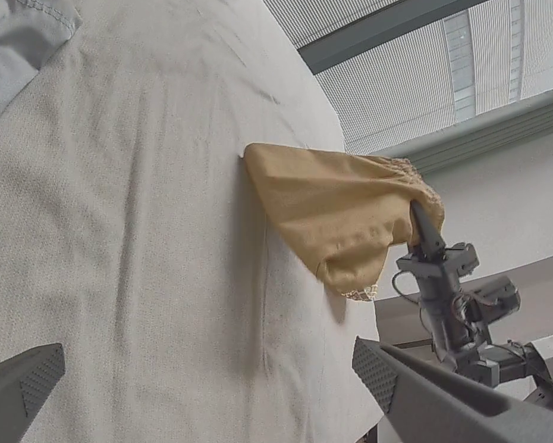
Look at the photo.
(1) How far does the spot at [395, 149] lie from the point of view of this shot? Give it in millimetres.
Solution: about 1895 millimetres
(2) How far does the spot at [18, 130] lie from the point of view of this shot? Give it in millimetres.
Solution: about 166 millimetres
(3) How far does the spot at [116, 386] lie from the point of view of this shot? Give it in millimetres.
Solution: about 201 millimetres
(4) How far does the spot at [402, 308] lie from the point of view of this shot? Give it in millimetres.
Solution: about 2258 millimetres
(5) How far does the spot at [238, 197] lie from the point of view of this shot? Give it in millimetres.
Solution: about 432 millimetres
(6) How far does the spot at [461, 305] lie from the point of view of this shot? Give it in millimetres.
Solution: about 386 millimetres
